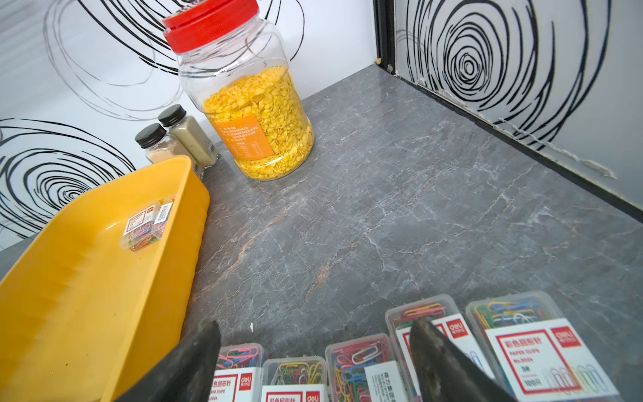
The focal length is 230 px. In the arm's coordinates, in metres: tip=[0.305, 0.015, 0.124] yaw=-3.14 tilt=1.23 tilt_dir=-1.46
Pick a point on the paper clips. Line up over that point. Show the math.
Paper clips: pixel (531, 348)
Where the gripper would land: (353, 369)
Offset right in the picture ~ 0.113 m
Offset up in the picture ~ 0.005 m
Picture right, in the arm's axes = (cos(yaw), sin(yaw)) = (cos(-3.14), sin(-3.14)) = (-1.000, -0.002)
Picture up, in the arm's axes = (-sin(yaw), cos(yaw)) = (0.002, -1.000)
Move = offset right * picture right + offset up * picture up = 0.113 * (-1.000, -0.002) + 0.005 * (0.002, -1.000) = (-0.113, -0.005) m
New position = tip + move = (0.305, 0.015) + (-0.113, -0.005) = (0.192, 0.010) m
Distance to move = sqrt((-0.113)**2 + (-0.005)**2) = 0.113 m
Lined up before the move (within 0.02 m)? 0.113 >= 0.02, so no
